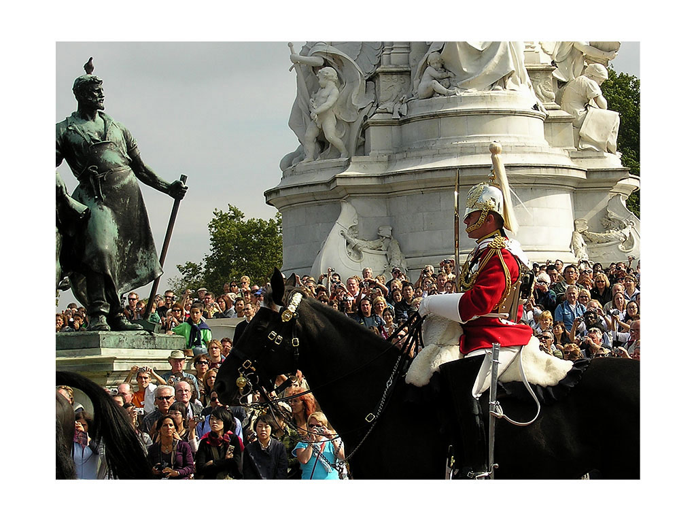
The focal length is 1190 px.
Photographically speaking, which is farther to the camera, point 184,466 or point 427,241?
point 427,241

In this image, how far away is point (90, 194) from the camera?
379 inches

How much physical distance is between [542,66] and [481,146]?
359cm

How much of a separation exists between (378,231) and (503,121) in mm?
3302

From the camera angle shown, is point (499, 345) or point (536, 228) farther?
point (536, 228)

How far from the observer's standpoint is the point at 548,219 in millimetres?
23328

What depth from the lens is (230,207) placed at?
175 ft

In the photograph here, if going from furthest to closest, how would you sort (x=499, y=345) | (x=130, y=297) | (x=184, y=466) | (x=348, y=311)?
(x=130, y=297), (x=348, y=311), (x=184, y=466), (x=499, y=345)

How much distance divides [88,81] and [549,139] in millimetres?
16859

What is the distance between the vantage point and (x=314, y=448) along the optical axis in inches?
362

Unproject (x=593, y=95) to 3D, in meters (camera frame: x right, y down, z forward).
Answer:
(5.33, -3.59, 25.86)

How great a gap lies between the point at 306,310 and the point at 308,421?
192 centimetres

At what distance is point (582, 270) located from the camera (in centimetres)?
2016

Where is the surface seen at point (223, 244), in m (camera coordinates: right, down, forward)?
(-5.48, -0.73, 52.38)

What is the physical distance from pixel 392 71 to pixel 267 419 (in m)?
16.6

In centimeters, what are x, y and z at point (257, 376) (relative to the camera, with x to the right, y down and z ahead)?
(-55, 70, 728)

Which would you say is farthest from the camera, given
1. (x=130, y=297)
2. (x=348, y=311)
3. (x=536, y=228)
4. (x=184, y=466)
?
(x=536, y=228)

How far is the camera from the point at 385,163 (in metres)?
24.2

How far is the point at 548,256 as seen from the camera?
22.9m

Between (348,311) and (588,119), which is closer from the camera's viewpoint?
(348,311)

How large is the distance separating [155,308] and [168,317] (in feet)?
4.91

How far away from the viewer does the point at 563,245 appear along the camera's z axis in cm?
2353

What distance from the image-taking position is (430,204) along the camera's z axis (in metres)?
23.2
